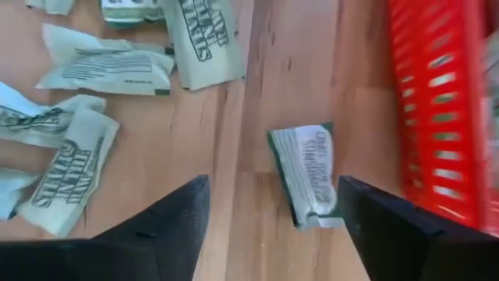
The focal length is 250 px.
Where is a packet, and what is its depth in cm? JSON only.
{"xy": [302, 147], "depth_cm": 12.7}
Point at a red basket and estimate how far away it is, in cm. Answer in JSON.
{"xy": [430, 82], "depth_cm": 10.7}
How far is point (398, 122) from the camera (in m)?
0.13
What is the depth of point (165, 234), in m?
0.06
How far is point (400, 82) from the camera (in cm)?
12.9
